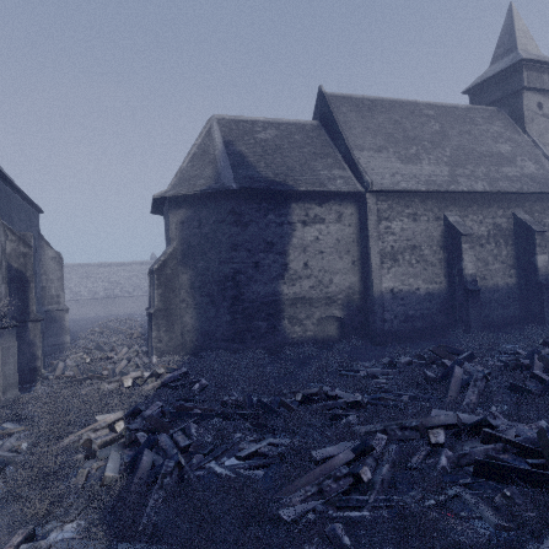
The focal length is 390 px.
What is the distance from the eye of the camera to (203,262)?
665 inches

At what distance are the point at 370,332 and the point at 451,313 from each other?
13.6 feet

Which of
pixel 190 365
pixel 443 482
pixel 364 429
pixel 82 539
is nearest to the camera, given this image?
pixel 82 539

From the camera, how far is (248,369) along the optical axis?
12.6 m

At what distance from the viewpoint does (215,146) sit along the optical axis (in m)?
18.1

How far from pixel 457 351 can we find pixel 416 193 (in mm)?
8677

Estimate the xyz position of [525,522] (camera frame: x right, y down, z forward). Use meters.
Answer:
(2.76, 2.74, 4.55)

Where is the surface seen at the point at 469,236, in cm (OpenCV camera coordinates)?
(884, -174, 1855)

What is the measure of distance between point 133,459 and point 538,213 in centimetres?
2296

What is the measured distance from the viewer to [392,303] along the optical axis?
59.3 feet

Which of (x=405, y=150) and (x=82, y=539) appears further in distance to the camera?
(x=405, y=150)

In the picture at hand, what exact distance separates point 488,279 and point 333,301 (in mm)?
8168

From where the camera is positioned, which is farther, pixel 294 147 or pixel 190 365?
pixel 294 147

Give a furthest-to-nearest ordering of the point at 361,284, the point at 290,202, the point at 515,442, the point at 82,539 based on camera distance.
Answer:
1. the point at 361,284
2. the point at 290,202
3. the point at 515,442
4. the point at 82,539

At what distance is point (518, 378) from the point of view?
9.73 metres

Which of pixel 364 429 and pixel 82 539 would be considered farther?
pixel 364 429

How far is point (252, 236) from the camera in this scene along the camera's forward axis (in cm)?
1661

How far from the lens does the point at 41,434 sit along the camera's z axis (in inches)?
301

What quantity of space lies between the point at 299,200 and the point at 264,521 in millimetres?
14288

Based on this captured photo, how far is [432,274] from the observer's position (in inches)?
745

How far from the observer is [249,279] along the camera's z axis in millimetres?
16481

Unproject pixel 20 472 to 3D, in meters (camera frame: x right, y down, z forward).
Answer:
(-3.79, 2.94, 5.61)

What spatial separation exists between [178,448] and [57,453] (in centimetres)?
209
